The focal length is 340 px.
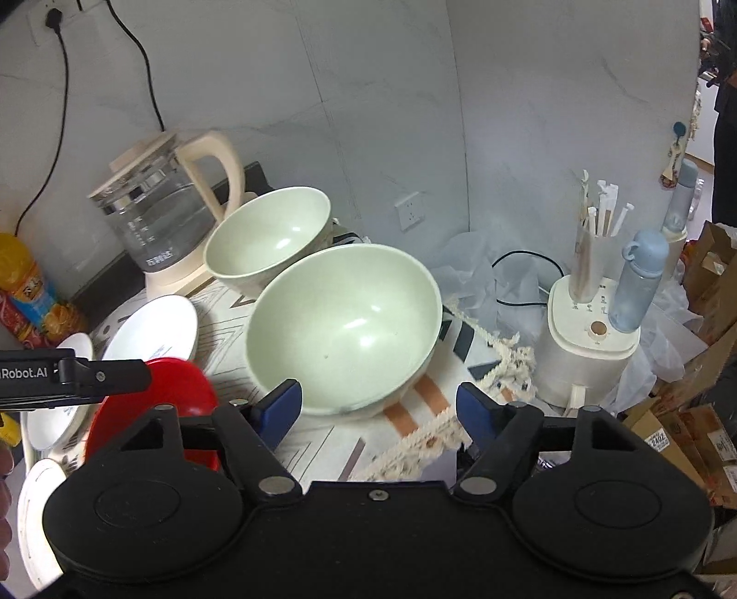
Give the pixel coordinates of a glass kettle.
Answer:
(157, 217)

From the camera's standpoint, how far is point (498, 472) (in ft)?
0.198

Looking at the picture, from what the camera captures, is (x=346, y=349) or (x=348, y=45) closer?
(x=346, y=349)

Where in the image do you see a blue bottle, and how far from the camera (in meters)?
[643, 286], 0.410 meters

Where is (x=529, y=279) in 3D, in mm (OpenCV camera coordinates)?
(417, -67, 887)

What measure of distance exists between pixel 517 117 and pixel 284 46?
1.718ft

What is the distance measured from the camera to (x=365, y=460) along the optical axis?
241mm

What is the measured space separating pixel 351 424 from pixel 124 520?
23.0cm

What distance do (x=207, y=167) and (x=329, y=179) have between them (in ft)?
0.850

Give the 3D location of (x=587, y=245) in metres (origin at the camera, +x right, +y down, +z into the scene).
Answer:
(0.332, -0.093, 0.467)

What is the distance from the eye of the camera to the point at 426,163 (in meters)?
0.813

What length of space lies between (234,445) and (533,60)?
776 millimetres

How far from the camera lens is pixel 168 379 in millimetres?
248

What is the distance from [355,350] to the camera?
11.83 inches

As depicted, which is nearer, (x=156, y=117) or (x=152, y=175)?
(x=152, y=175)

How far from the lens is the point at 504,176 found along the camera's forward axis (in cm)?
81.5

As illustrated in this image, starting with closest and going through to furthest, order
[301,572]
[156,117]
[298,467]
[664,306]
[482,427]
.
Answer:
[301,572], [482,427], [298,467], [156,117], [664,306]

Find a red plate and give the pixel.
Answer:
(157, 401)

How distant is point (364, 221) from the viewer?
0.794 meters

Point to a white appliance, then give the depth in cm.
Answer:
[590, 341], 50.7 cm

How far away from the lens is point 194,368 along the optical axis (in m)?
0.225
